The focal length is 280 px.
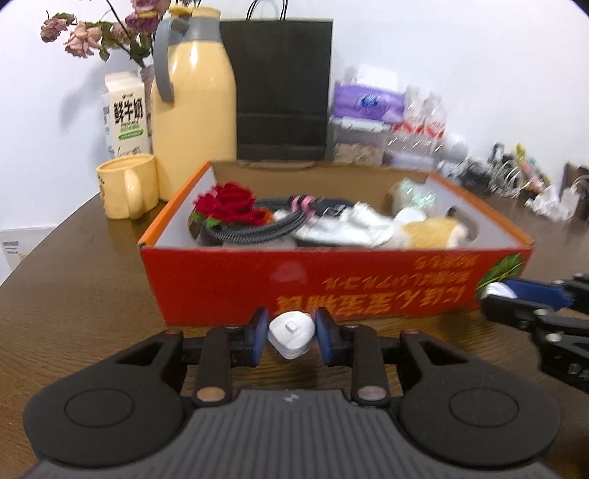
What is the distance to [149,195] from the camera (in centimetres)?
36.6

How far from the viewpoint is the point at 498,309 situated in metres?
0.142

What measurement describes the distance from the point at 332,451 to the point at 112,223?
15.89 inches

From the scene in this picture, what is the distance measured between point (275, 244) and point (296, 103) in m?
0.371

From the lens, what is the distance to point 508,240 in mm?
218

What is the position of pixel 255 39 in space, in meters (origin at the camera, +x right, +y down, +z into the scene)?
(-0.069, -0.387, 0.406)

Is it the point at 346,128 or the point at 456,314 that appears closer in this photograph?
the point at 456,314

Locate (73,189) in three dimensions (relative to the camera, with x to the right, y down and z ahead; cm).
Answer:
(-63.7, -16.3, 59.8)

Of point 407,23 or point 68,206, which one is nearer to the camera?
point 407,23

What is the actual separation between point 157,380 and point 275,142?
50.3 cm

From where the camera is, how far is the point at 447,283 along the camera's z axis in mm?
188

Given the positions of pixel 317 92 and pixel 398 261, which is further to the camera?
pixel 317 92

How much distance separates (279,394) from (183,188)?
0.757ft

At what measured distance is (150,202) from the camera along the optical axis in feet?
1.223

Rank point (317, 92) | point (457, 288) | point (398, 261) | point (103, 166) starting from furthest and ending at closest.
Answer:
point (317, 92) → point (103, 166) → point (457, 288) → point (398, 261)

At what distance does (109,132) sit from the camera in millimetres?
392

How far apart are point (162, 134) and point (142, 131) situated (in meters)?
0.129

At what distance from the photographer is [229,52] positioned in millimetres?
416

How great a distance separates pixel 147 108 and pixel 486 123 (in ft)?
2.840

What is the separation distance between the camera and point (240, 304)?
0.178 meters

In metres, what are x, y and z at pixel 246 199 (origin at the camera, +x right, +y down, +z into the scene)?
(-0.037, -0.037, 0.217)

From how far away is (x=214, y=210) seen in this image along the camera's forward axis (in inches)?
7.87

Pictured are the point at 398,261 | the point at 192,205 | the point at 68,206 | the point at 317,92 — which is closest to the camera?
the point at 398,261
